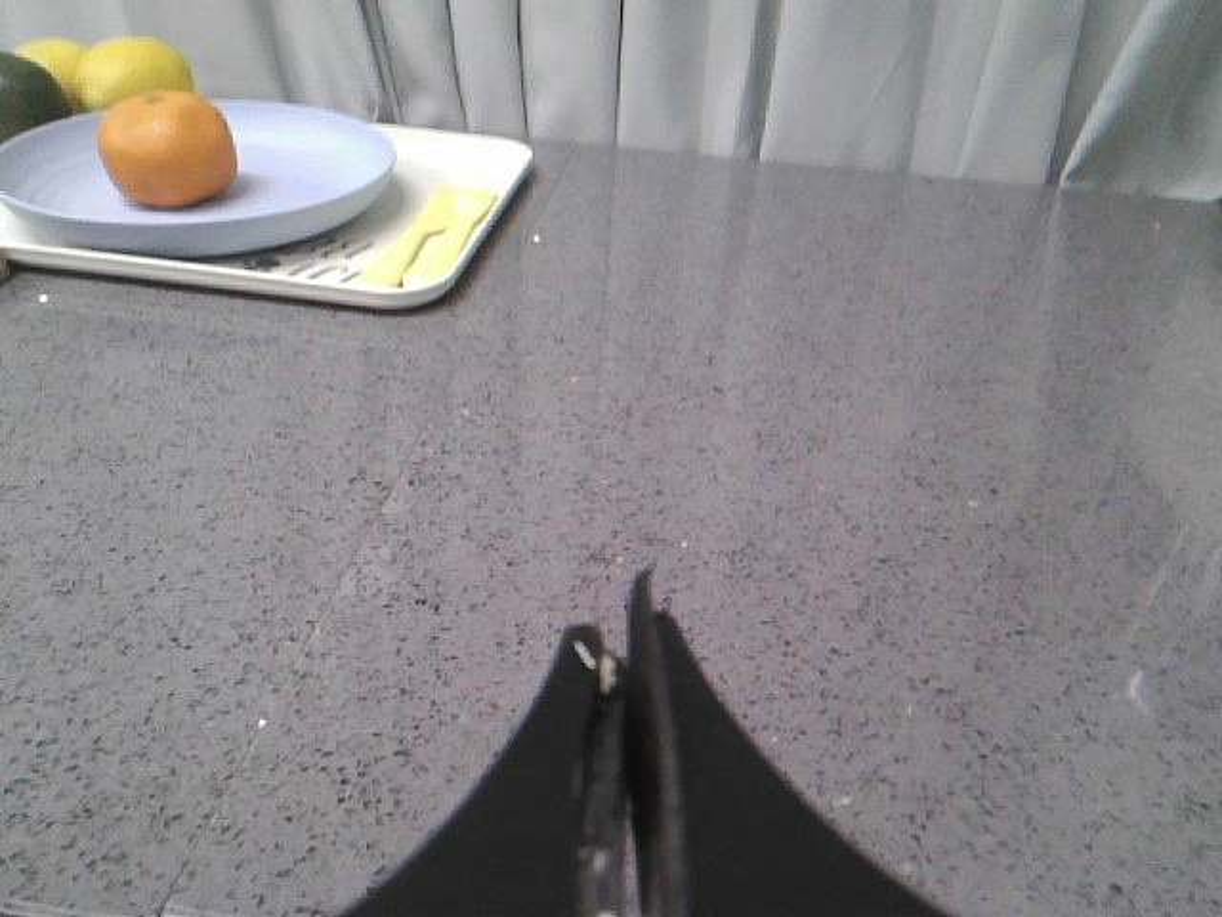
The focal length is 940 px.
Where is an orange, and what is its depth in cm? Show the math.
Location: (167, 148)
Edges: (107, 168), (228, 128)
Span in the image = √((228 − 107)² + (168 − 128)²) = 127 px
Real span ≈ 6.9 cm
Distance = focal length × real span ÷ span in the image = 940 × 6.9 ÷ 127 = 51.1 cm
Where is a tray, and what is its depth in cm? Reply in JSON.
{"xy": [316, 268], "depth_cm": 51.5}
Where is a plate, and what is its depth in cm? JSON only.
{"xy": [316, 167], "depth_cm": 64.9}
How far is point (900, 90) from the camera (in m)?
0.697
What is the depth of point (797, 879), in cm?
6.4
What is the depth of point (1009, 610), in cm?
32.6
